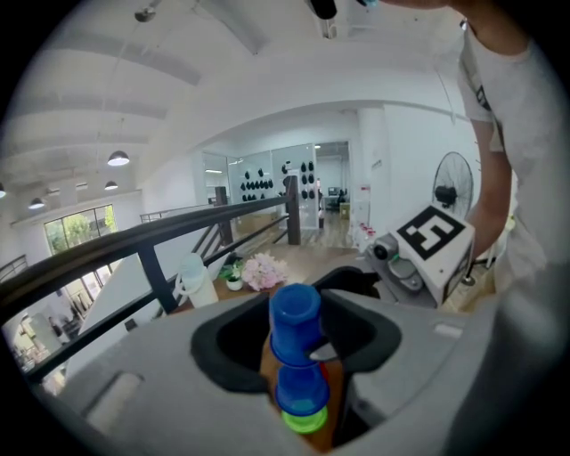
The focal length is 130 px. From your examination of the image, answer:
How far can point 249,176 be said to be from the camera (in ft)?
12.884

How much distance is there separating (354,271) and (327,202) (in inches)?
183.51

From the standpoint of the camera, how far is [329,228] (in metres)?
3.693

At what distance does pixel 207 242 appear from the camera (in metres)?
2.023

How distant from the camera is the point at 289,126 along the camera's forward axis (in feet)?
10.017

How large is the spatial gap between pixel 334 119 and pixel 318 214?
8.211 ft

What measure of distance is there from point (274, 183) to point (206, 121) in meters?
2.328

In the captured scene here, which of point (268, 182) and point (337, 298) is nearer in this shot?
point (337, 298)

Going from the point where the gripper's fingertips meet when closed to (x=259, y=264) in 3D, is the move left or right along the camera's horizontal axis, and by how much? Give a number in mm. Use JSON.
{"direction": "left", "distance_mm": 122}

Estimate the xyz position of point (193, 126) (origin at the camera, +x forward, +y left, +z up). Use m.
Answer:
(1.910, 1.914, 1.956)

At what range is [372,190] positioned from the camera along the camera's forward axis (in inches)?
85.41

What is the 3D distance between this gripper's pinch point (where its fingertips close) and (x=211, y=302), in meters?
0.395

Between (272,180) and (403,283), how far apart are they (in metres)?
3.983

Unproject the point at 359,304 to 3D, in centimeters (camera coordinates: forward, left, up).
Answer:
(6.3, -3.7, -4.3)

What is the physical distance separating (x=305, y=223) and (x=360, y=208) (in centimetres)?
167.7

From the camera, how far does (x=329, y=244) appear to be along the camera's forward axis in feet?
8.781

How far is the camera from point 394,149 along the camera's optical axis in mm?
1119

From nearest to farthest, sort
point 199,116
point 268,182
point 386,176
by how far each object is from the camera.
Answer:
point 386,176, point 199,116, point 268,182

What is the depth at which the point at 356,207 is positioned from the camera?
2557mm

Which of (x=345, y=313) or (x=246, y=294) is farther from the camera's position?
(x=246, y=294)

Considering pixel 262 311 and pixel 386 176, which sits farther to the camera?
pixel 386 176

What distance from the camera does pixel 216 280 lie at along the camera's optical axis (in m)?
0.505

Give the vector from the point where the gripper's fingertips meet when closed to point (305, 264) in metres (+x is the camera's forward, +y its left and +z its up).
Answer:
(0.495, -0.052, -0.126)

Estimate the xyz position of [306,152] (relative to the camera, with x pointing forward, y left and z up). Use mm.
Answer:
(3317, -394, 1962)

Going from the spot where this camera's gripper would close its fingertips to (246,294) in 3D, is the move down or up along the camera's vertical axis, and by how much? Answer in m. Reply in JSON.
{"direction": "down", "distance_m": 0.187}

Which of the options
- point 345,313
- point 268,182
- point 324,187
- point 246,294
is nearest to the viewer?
point 345,313

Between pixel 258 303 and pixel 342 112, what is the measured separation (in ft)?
13.077
